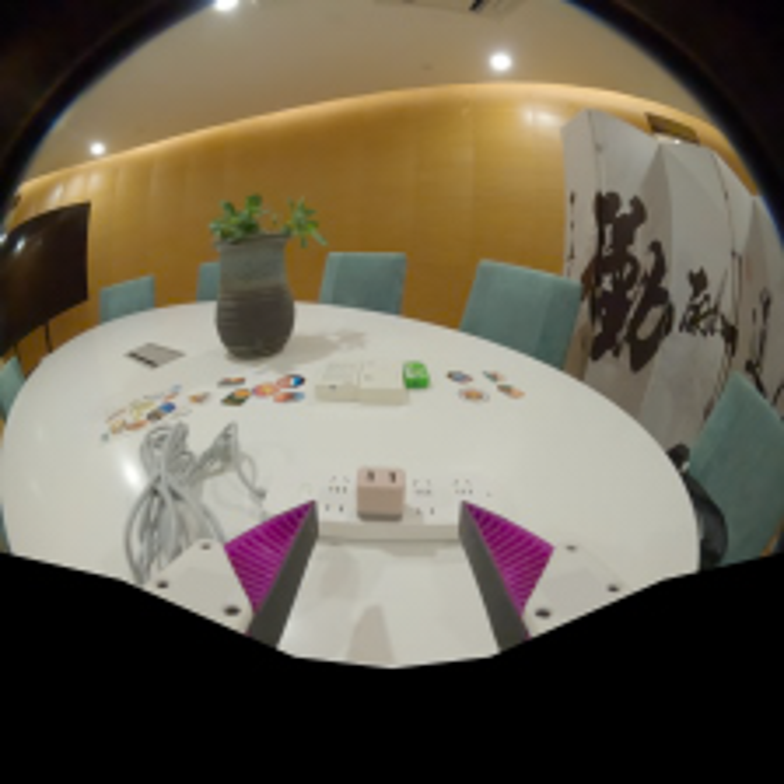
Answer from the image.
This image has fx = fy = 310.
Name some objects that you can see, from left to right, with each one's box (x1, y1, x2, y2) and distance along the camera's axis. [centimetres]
1. coiled grey cable: [126, 424, 266, 584]; 21.3 cm
2. grey notebook: [126, 343, 186, 368]; 66.5 cm
3. teal chair: [196, 262, 220, 301]; 151.8 cm
4. green potted plant: [210, 196, 326, 357]; 57.8 cm
5. white power strip: [315, 472, 500, 542]; 28.0 cm
6. white box: [315, 364, 360, 402]; 50.6 cm
7. teal chair: [318, 252, 406, 315]; 149.2 cm
8. white box: [357, 360, 406, 406]; 51.4 cm
9. pink plug adapter: [357, 466, 406, 518]; 23.8 cm
10. green box: [402, 360, 430, 388]; 57.3 cm
11. teal chair: [458, 259, 581, 368]; 105.1 cm

